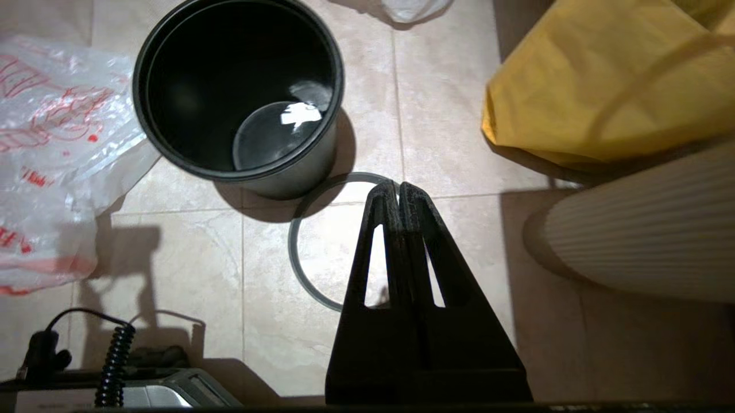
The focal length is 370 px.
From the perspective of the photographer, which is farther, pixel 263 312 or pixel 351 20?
pixel 351 20

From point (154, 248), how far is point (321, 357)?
0.363m

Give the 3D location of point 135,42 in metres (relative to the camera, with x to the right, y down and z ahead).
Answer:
(-0.469, -0.335, 0.736)

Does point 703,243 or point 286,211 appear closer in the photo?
point 703,243

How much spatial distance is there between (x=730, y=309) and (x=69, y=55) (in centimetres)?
130.1

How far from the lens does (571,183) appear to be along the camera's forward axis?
2.278ft

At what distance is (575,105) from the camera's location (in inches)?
20.17

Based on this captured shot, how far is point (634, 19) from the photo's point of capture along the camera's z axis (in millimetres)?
381

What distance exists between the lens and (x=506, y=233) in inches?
26.71

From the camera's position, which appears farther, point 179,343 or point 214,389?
point 179,343

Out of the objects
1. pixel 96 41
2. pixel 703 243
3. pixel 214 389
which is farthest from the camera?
pixel 96 41

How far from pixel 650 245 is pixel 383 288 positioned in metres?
0.391

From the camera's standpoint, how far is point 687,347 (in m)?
0.642

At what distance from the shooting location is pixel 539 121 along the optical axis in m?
0.571

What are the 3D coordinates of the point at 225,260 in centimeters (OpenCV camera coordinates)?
(-25.9, 9.5, 66.6)

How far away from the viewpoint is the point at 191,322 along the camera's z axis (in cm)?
64.7

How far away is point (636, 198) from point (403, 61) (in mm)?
484

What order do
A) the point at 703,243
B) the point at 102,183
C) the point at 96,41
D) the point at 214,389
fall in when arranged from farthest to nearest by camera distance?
the point at 96,41
the point at 102,183
the point at 214,389
the point at 703,243

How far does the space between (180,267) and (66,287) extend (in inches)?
8.10

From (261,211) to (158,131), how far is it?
0.848 ft

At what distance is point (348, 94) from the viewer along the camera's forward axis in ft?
2.364

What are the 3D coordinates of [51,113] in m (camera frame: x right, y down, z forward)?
(-0.560, -0.167, 0.643)

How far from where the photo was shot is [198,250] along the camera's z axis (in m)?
0.669
